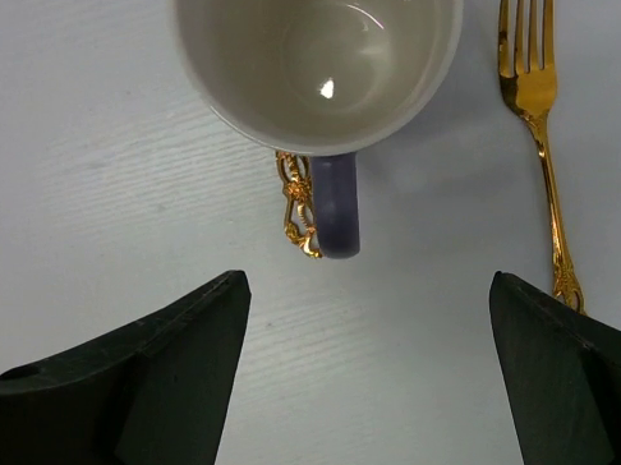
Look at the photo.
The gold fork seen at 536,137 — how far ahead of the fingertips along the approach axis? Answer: 0.10 m.
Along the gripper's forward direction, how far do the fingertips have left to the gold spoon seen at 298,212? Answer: 0.08 m.
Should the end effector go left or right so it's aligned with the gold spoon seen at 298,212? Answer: Left.
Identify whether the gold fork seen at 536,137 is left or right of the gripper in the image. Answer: Right.
